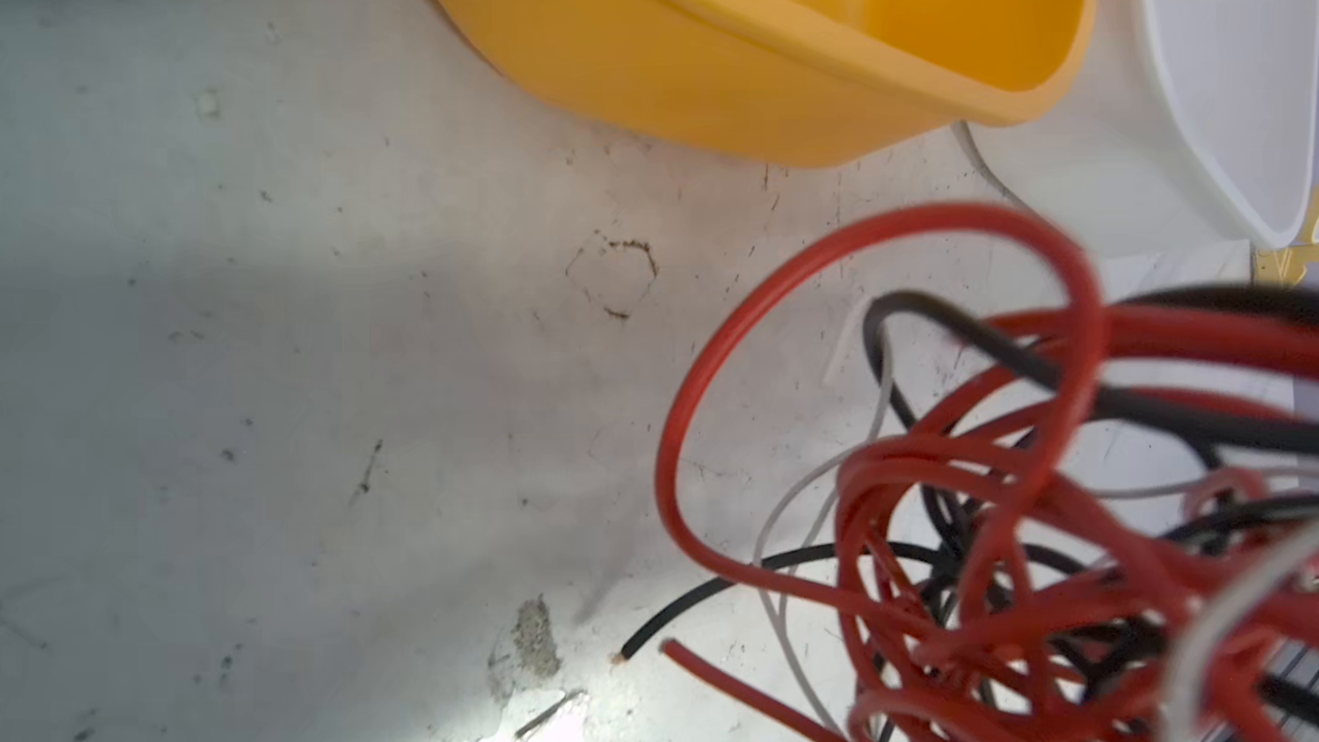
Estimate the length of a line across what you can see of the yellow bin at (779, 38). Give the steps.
True size ≈ 14.2 cm
Edge pixels: (470, 40), (1087, 40)
Size in pixels = 1087 − 470 = 617 px
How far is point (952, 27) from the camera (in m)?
0.172
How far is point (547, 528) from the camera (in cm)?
14.4
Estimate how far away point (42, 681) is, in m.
0.098
